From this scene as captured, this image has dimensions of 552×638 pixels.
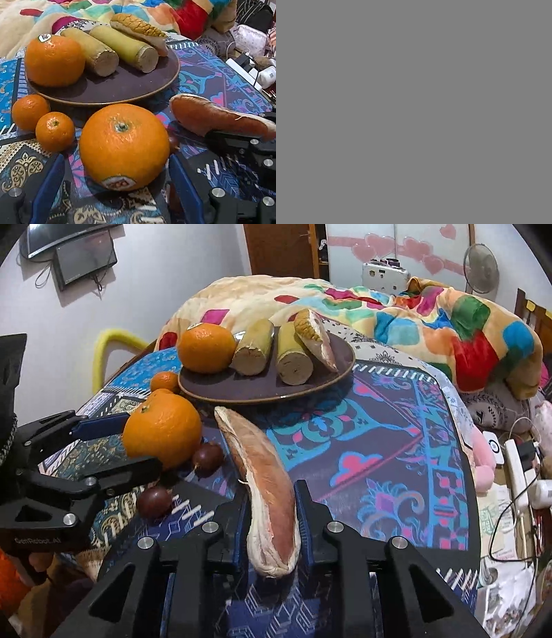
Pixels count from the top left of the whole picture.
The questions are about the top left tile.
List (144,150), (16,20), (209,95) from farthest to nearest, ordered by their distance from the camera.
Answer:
(16,20) → (209,95) → (144,150)

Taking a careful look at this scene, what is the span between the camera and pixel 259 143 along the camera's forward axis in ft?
0.386

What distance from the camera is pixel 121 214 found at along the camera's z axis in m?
0.113

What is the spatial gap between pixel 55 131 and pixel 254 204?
13.6cm

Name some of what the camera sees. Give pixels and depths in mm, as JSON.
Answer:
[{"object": "pink pomelo wedge", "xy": [217, 116], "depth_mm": 144}, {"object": "dark round plate", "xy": [117, 90], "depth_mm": 197}]

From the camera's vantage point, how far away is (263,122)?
128 mm

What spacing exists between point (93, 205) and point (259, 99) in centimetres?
24.8

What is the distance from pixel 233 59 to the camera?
2.118 feet

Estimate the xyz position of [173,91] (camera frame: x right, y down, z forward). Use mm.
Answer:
(42, -24, 216)

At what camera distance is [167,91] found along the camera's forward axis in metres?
0.212

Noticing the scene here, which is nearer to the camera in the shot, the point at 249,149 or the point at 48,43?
the point at 249,149

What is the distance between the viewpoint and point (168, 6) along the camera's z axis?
0.588 m

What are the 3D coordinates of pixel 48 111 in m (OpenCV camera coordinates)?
(-0.079, -0.001, 0.151)

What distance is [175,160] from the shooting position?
10.3 centimetres

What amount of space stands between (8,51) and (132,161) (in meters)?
0.441

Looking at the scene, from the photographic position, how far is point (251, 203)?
0.068m

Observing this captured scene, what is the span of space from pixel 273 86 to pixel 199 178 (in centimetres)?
77.6

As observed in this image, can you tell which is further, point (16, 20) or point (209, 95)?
point (16, 20)
